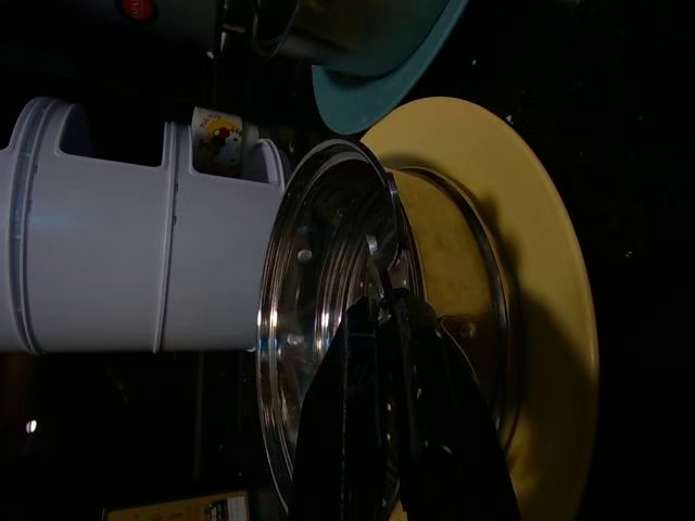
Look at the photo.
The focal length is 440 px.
- Guess how far the surface at (298, 219) is from the lens. Use cm. Digits only.
= 22.0
- Guess how far the surface at (303, 274) is from the lens. Use cm. Digits only.
= 22.7
- What's farther from the viewpoint: the surface at (462, 326) or the surface at (90, 194)?
= surface at (90, 194)
- Can you measure the surface at (48, 219) to the surface at (90, 194)? Use cm. Digits only.
= 3.4
- What's the depth of the surface at (48, 219) in this frame? Use cm. Digits only.
= 32.9
- Could you estimate how far the surface at (75, 213) is from the camera? Use cm. Digits only.
= 33.7
